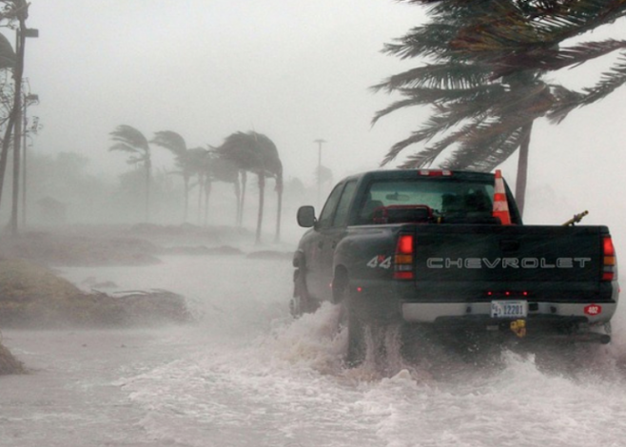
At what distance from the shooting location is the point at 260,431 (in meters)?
6.29

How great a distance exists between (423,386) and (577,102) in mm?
7473

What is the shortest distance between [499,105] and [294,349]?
11.1m

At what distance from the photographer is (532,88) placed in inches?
770

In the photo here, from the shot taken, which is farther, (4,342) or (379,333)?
(4,342)

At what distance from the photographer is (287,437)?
6117 millimetres

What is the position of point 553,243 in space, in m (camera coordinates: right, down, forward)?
(2.02, 0.17, 7.92)

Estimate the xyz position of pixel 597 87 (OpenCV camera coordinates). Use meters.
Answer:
(4.24, -2.02, 13.94)

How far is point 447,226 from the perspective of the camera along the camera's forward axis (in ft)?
25.4

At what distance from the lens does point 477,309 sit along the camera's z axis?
7.78 m

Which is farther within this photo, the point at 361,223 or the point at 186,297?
the point at 186,297

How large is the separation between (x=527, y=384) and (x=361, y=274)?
5.52ft

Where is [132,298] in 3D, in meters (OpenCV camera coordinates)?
(-2.72, 1.12, 14.50)

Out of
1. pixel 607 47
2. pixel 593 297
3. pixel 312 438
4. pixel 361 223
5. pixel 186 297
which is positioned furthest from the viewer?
pixel 186 297

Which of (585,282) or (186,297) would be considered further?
(186,297)

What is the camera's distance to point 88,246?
34.2 meters

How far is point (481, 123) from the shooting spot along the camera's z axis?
18.1 meters

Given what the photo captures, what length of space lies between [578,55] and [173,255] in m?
28.9

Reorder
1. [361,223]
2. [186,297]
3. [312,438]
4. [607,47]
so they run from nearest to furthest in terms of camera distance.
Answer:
[312,438], [361,223], [607,47], [186,297]

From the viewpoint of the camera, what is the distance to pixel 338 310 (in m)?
9.03

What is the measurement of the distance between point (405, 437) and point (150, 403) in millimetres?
2158

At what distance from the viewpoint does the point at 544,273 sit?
7.92m

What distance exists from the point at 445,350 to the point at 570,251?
1365mm
